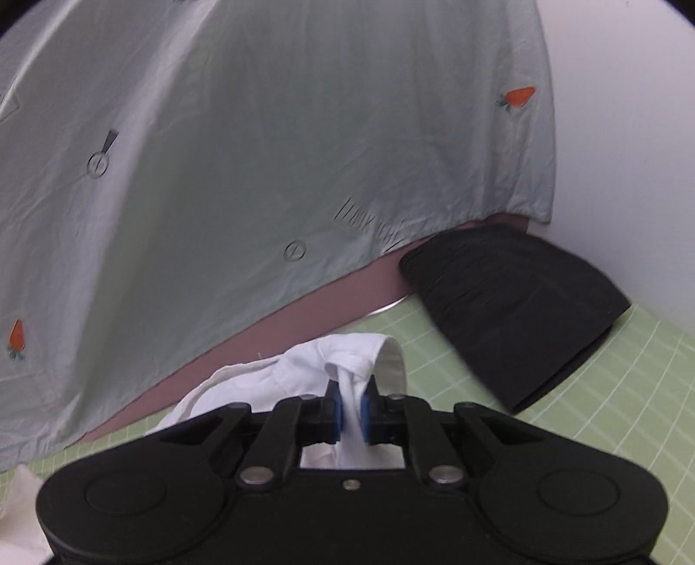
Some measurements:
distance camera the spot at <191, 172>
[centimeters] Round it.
30
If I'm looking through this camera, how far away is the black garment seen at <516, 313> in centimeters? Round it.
35
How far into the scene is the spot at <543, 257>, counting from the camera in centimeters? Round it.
42
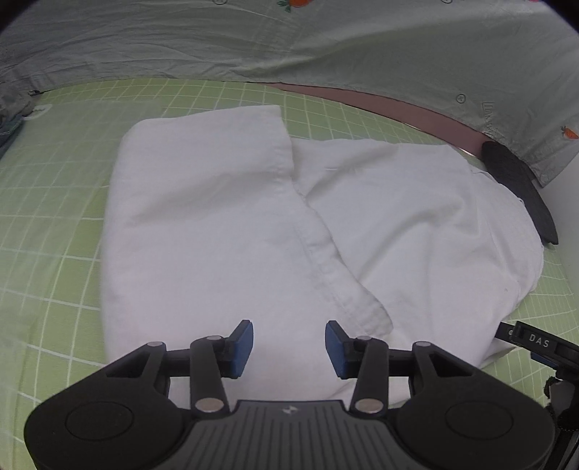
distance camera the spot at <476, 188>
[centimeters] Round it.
35
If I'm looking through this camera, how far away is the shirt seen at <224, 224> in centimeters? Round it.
22
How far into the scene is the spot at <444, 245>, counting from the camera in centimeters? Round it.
28
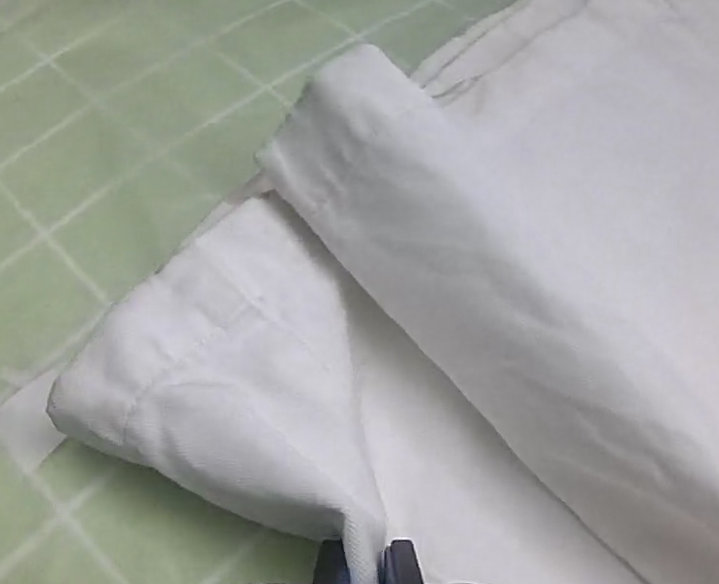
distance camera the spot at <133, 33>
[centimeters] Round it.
27
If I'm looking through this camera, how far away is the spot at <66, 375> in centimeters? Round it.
16
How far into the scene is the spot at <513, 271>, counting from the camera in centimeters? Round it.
17
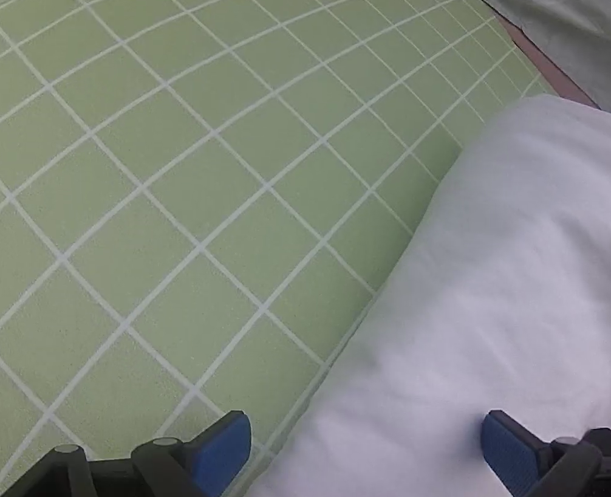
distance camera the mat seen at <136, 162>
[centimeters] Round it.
20
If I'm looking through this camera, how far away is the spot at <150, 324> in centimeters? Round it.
18
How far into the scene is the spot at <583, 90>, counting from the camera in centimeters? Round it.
41
